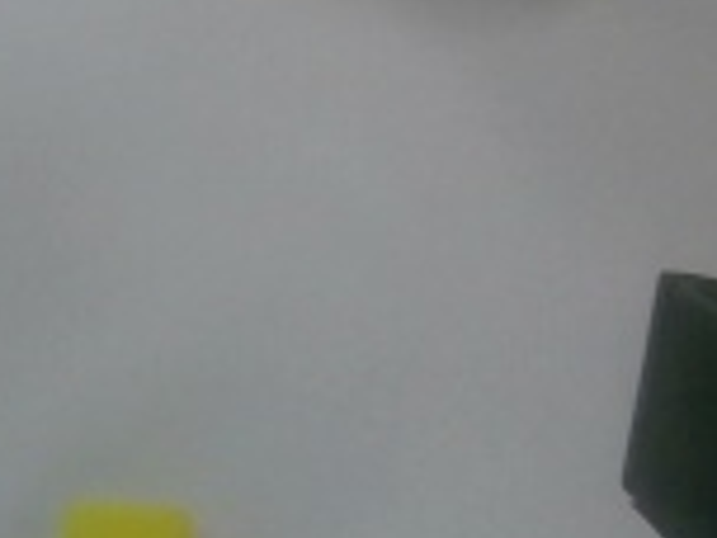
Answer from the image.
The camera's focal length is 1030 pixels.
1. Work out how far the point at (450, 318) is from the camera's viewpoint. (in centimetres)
About 23.9 cm.
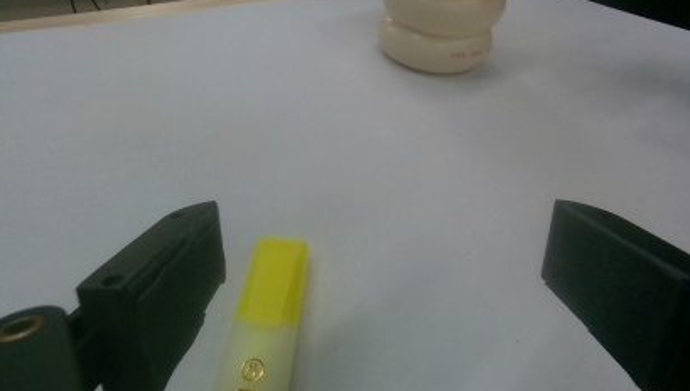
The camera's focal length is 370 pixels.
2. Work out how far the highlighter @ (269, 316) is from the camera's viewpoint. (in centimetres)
About 13.6 cm.
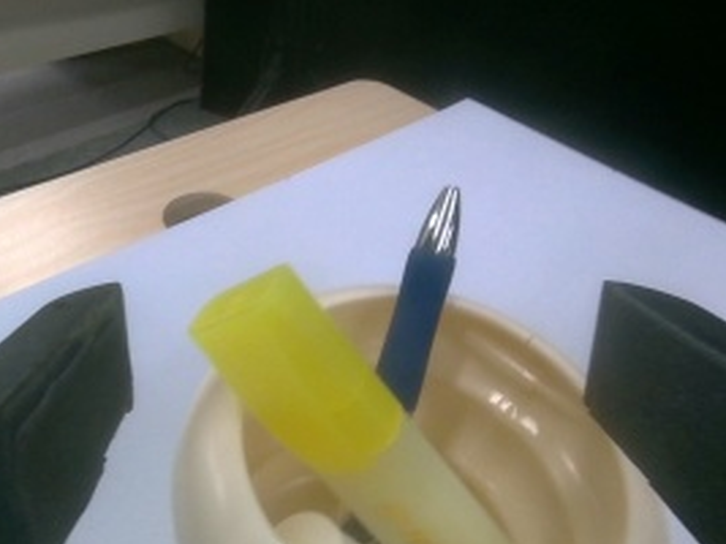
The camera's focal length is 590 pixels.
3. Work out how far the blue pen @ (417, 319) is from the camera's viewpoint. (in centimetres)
About 14.1 cm.
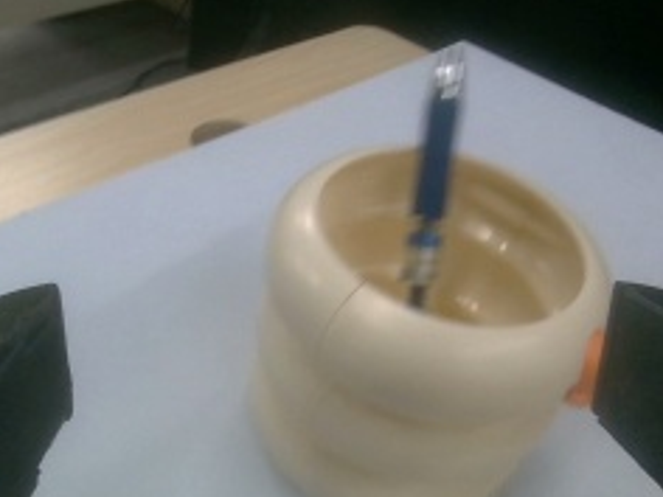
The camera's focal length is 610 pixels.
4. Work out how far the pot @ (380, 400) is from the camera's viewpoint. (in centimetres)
About 16.1 cm.
